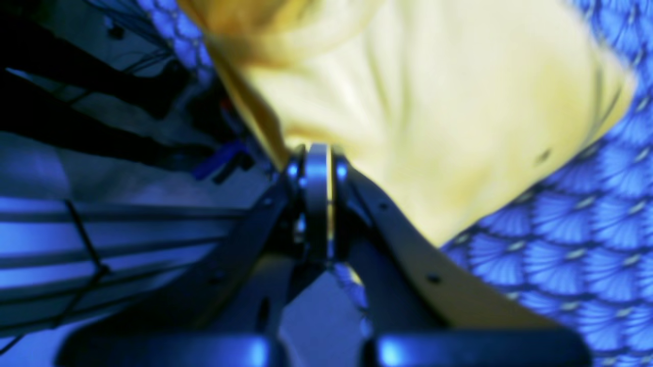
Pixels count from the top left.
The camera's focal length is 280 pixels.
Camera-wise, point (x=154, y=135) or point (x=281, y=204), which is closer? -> Point (x=281, y=204), I think.
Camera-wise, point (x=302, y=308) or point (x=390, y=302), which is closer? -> Point (x=390, y=302), I think.
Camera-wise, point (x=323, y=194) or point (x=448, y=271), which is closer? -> Point (x=448, y=271), I think.
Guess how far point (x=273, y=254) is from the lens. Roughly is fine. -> Point (x=273, y=254) sits about 76 millimetres away.
